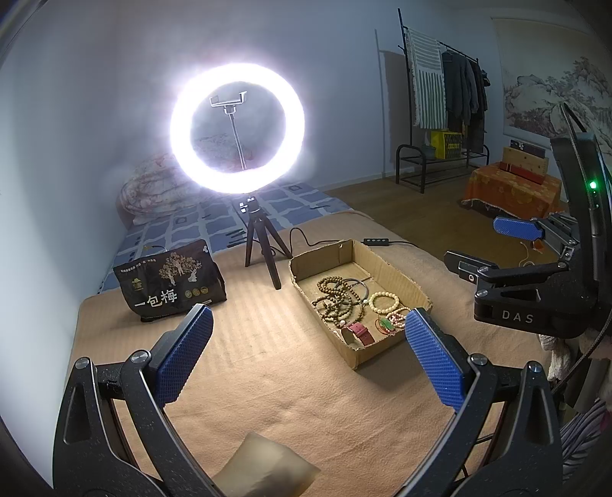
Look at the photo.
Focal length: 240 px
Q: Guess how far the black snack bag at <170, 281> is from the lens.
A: 17.2 inches
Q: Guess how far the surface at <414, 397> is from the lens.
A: 10.3 inches
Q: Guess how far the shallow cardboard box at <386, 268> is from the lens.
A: 17.8 inches
